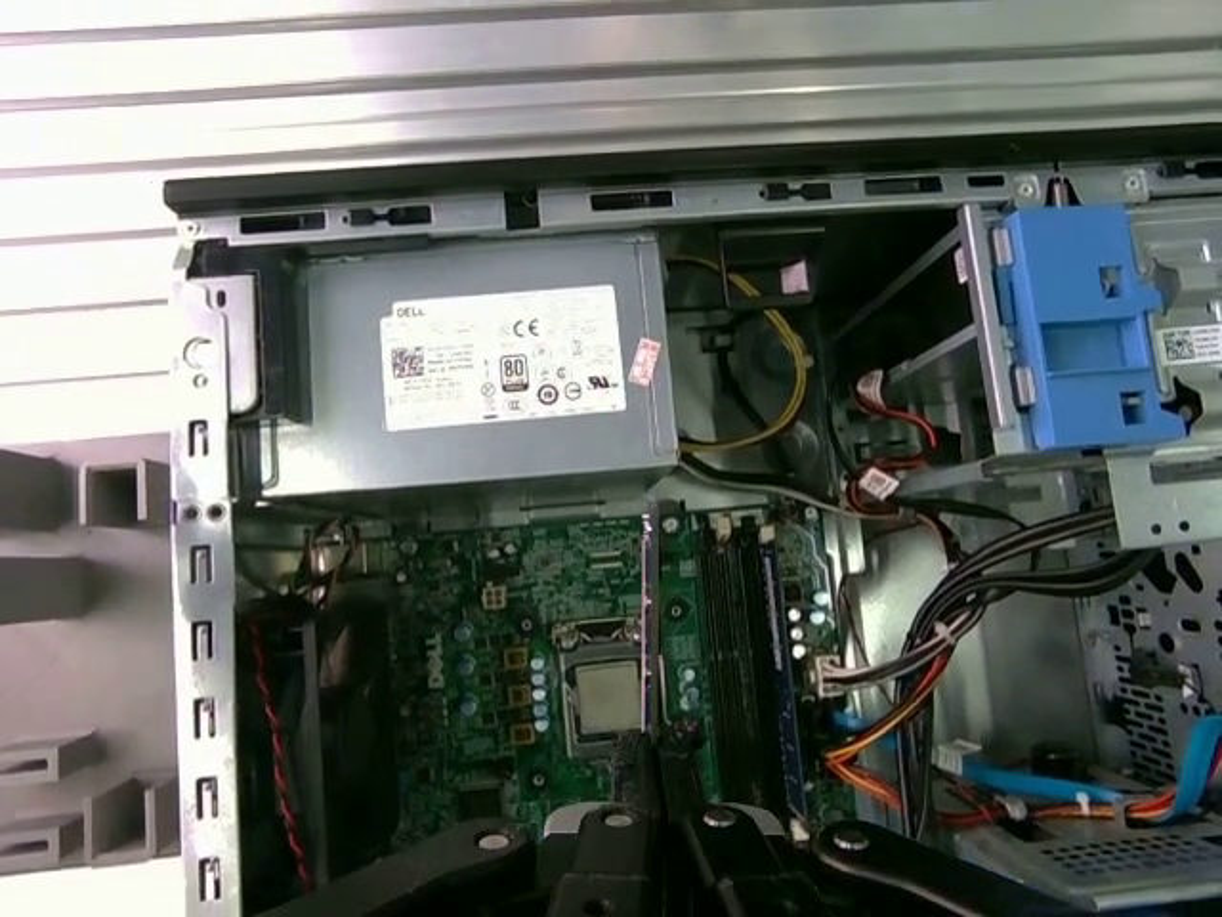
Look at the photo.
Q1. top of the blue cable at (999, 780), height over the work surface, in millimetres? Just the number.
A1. 72

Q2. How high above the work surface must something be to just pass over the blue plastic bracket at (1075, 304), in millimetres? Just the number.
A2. 170

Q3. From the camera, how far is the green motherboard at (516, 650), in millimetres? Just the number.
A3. 368

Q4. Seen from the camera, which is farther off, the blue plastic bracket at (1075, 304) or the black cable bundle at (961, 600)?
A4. black cable bundle

